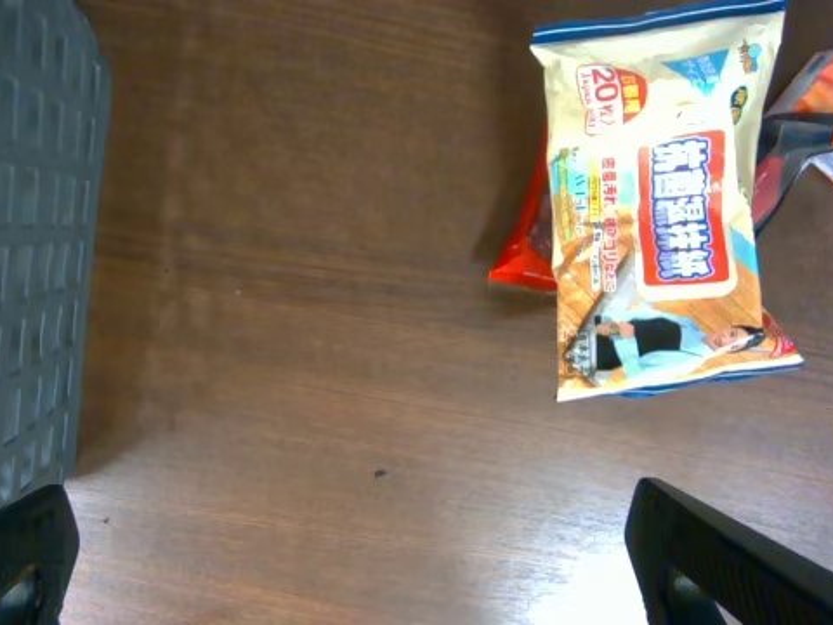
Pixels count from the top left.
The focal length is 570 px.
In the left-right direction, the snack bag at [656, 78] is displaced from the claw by 16.1 centimetres to the right.
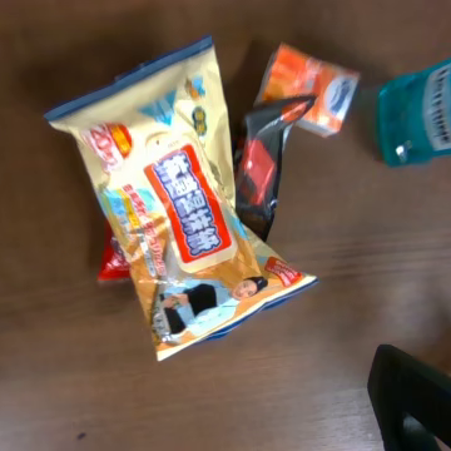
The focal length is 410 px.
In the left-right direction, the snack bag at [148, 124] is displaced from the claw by 1.8 centimetres to the left.
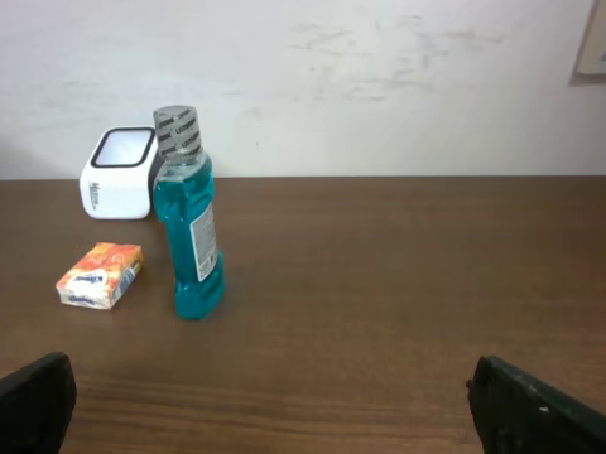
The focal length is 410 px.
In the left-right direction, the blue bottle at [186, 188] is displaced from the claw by 6.2 centimetres to the left.
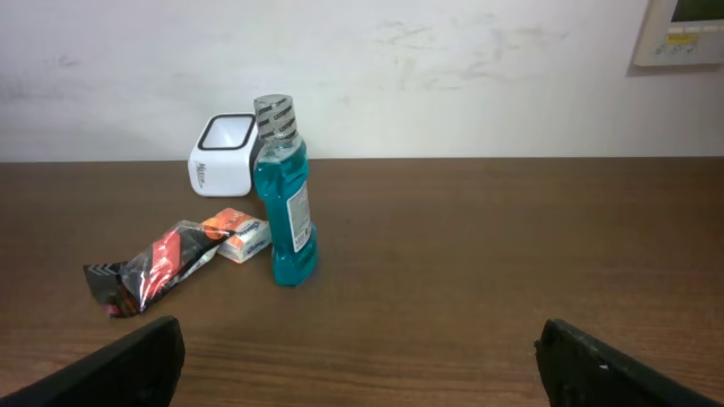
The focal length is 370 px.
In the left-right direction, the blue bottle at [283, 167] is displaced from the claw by 6.2 centimetres to the left.
